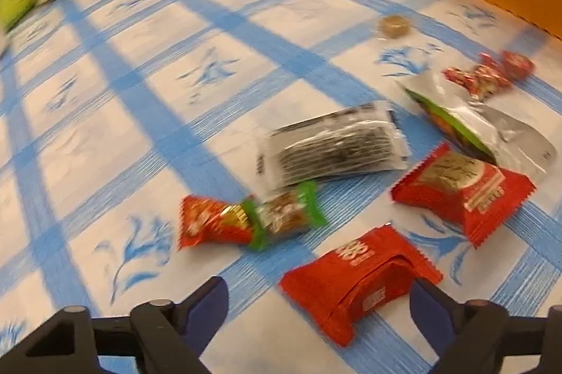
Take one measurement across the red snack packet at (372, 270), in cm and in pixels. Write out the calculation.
Actual size: about 6.1 cm
Edge pixels: (309, 314), (411, 244)
Size in pixels = sqrt((411 - 309)^2 + (314 - 244)^2) = 124 px
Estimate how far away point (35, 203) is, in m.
0.243
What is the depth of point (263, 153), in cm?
23.2
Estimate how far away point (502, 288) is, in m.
0.190
